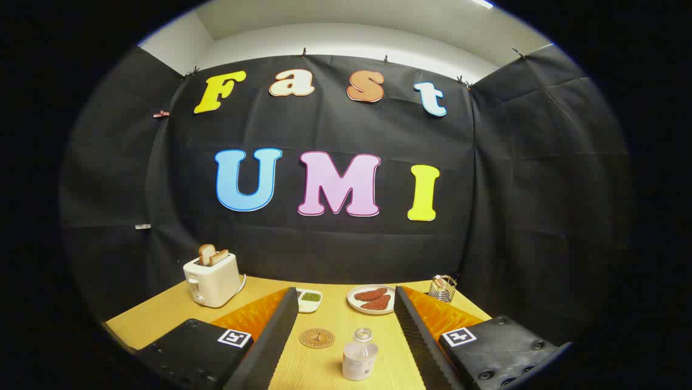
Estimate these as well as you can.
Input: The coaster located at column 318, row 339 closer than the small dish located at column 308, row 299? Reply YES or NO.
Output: YES
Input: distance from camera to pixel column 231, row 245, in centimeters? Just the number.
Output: 78.5
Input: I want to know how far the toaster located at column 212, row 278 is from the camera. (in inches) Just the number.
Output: 18.2
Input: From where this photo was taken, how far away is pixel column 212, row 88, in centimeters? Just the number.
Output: 80.1
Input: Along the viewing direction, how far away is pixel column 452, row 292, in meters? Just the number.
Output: 0.521
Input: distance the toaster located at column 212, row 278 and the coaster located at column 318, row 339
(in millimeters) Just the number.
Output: 379
